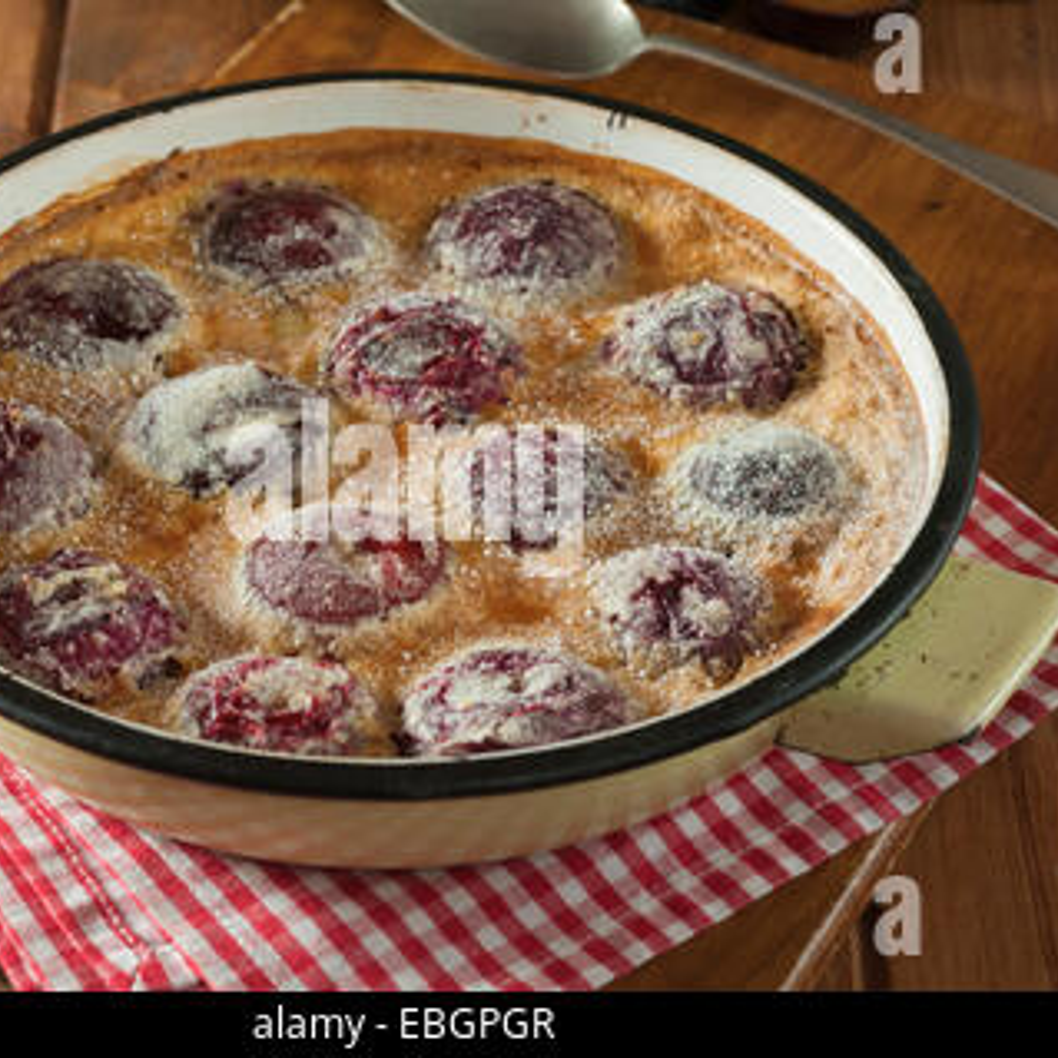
Operator: How long would the dark purple plum at x=509, y=701 be if I held it up to a ruler in mm? Just the number.
Robot: 46
Operator: What's the distance from my viewpoint to the dark purple plum at x=509, y=701 in mm? Just the number.
Robot: 622
Operator: Measure the dark purple plum at x=509, y=701 to the black rim of dish at x=376, y=777, straight line. Measure in mm. Just the number.
Robot: 54
